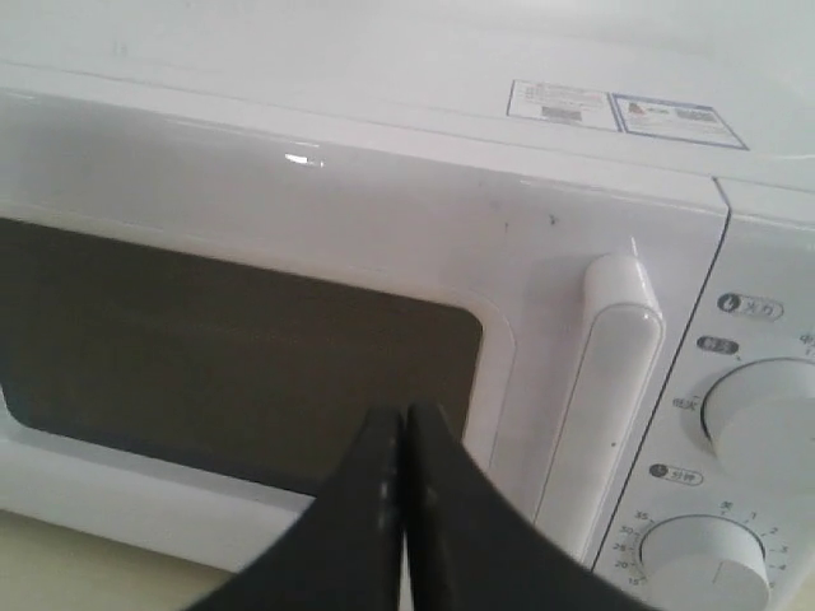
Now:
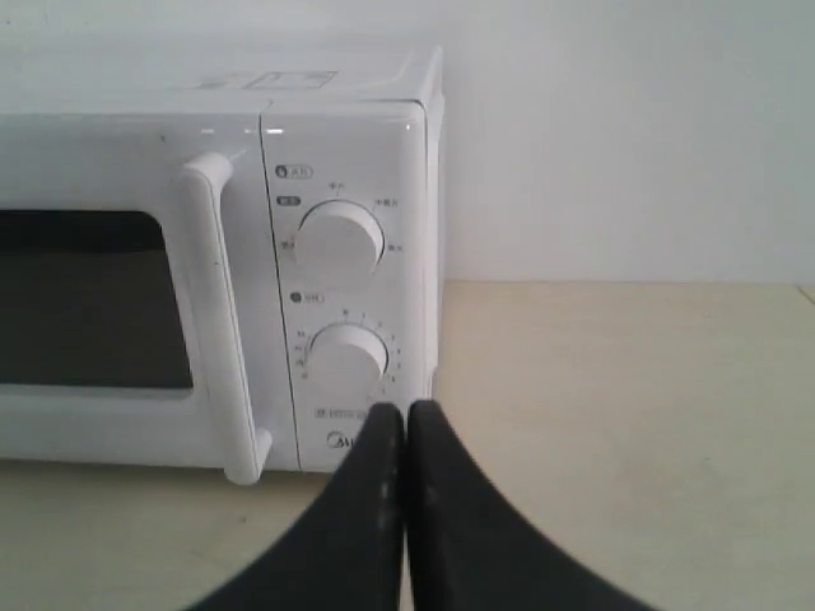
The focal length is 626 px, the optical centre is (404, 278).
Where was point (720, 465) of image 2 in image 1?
out of view
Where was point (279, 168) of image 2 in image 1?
[728, 298]
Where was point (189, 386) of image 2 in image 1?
hidden
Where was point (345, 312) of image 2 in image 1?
[727, 505]
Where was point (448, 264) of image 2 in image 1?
hidden
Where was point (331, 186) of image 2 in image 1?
[804, 339]
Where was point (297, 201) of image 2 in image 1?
[732, 348]
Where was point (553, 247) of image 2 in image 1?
hidden
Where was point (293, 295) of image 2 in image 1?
[656, 467]
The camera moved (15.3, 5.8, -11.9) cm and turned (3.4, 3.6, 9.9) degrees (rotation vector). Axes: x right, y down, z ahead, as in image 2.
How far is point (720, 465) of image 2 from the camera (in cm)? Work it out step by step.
Same point in image 1: out of view, so can't triangulate
Depth ≈ 44.2 cm
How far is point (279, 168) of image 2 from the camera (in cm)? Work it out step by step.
Same point in image 1: (728, 298)
Lens distortion: small
With the camera's turn undone = (728, 298) rotated by (-3.4, -3.6, -9.9) degrees = (682, 283)
Parallax in x = 682 − 279 = 403 px
Pixels from centre = 682 − 404 = 278 px
Depth = (focal length × move right − pixels from centre × move ahead) / parallax = (626 × 15.3 − 278 × (-11.9)) / 403 = (9577.8 − (-3308.2)) / 403 = 12886 / 403 = 32.0 cm
